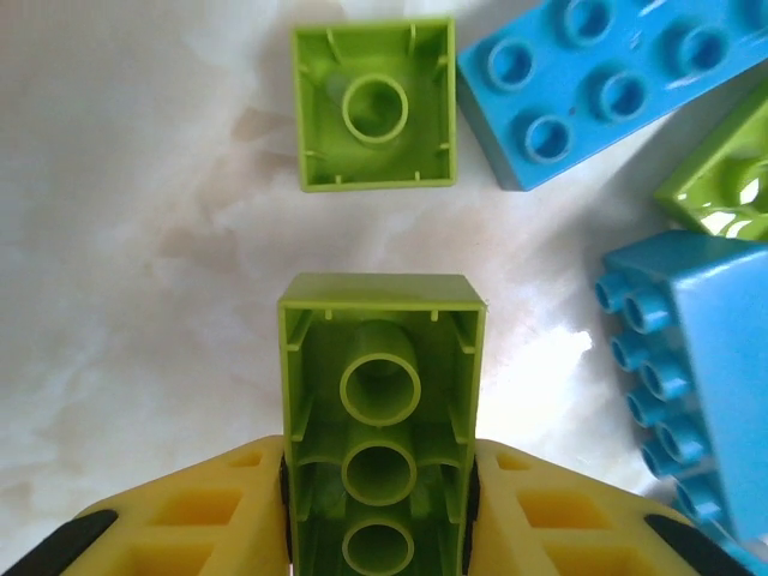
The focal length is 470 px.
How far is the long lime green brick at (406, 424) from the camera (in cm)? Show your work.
Physical size ≈ 3.1 cm
Edge pixels: (285, 424), (474, 424)
Apparent size = 474 − 285 = 189 px
Distance from the camera = focal length × physical size / apparent size = 470 × 3.1 / 189 = 7.7 cm
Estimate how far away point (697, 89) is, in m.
0.09
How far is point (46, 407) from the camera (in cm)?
13.7
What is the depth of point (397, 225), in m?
0.12
